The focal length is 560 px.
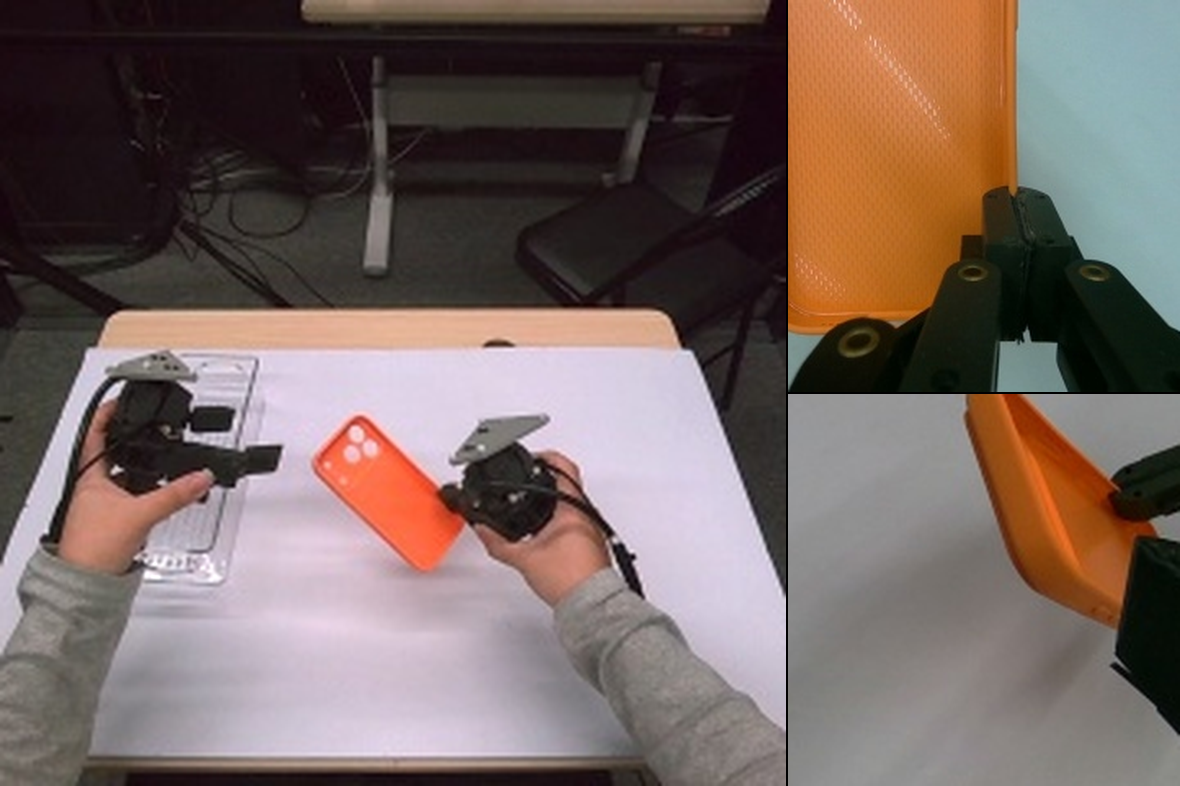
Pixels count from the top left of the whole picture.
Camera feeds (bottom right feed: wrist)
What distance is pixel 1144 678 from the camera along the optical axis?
0.10 m

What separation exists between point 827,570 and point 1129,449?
10.47 inches

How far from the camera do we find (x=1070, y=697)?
0.999 feet

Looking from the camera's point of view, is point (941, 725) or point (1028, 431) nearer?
point (1028, 431)

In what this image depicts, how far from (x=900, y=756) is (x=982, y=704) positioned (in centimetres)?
5.1

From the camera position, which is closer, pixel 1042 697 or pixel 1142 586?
pixel 1142 586

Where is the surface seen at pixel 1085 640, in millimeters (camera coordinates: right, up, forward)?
(54, -28, 329)

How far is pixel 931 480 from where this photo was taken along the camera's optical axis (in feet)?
1.14

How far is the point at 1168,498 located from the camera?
0.26 m

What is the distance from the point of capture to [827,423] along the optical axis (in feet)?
1.12

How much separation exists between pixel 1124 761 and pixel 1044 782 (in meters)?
0.05

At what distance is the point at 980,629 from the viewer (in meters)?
0.30

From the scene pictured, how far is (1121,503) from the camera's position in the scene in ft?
0.87

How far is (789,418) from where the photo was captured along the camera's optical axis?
1.085ft

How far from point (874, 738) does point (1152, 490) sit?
16.3 cm

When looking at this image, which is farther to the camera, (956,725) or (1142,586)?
(956,725)

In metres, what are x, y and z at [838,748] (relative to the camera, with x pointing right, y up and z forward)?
(-0.064, -0.070, 0.240)
